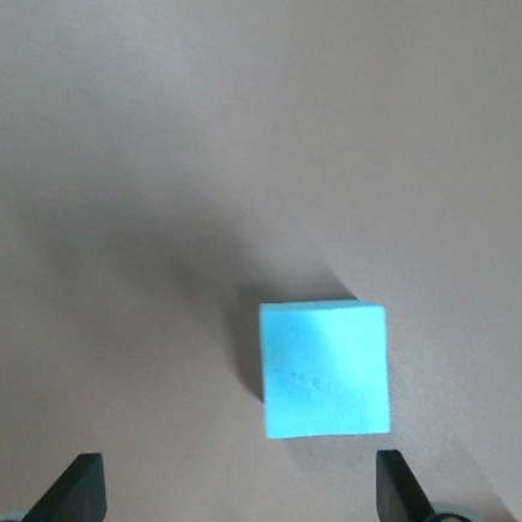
**In the tool frame, what is the left/right and up/down move toward the light blue block located at (x=323, y=349) (m)?**
0.035 m to the right, 0.026 m up

